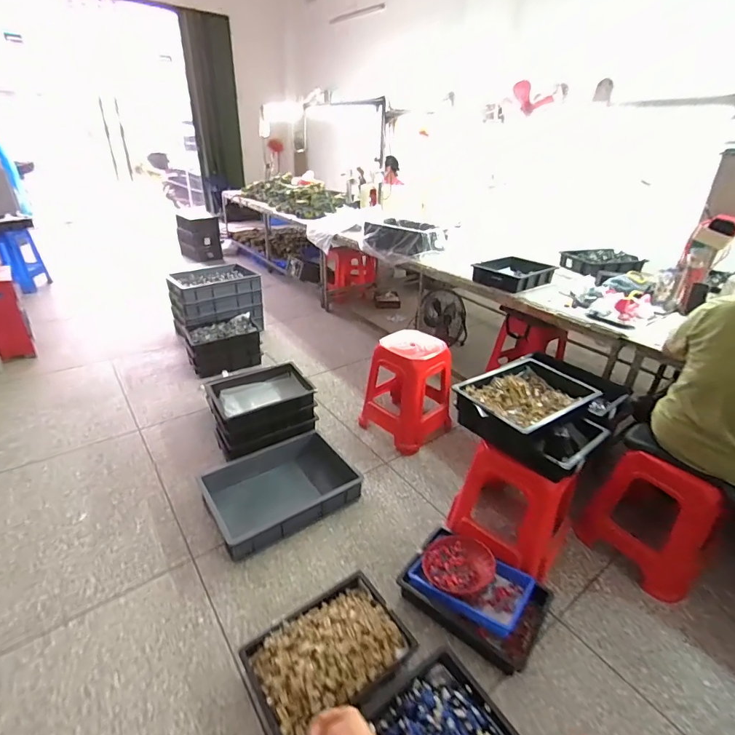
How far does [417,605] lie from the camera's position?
132.9 centimetres

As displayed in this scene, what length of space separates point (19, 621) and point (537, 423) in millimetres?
1696

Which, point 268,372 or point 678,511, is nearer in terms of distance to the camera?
point 678,511

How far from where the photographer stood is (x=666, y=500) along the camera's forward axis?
1356 millimetres

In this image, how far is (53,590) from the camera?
1340 millimetres

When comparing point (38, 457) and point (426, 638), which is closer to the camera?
point (426, 638)

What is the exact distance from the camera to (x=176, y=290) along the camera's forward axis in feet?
8.781

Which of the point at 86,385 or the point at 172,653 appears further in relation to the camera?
the point at 86,385

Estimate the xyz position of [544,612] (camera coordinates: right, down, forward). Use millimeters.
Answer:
(576, 798, 1342)

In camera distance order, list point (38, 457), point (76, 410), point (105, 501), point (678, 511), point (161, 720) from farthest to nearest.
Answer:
point (76, 410) → point (38, 457) → point (105, 501) → point (678, 511) → point (161, 720)

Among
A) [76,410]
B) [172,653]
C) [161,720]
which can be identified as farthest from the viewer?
[76,410]

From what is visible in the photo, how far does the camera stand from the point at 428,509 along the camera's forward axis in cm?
170.0

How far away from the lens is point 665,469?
52.27 inches

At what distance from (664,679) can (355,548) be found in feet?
3.247

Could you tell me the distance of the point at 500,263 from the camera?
2.301 m

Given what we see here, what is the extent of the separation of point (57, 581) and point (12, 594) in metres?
0.117

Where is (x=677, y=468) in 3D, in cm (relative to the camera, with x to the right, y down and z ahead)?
(98.6, 32.2, 131.5)

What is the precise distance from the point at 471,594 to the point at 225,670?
2.495 feet

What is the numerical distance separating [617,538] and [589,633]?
372 mm

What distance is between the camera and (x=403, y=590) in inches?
53.78

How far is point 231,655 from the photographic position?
121.9 centimetres

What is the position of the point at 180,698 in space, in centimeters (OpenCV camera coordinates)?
(-50.6, 89.6, 111.5)

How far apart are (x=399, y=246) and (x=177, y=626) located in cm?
210.5
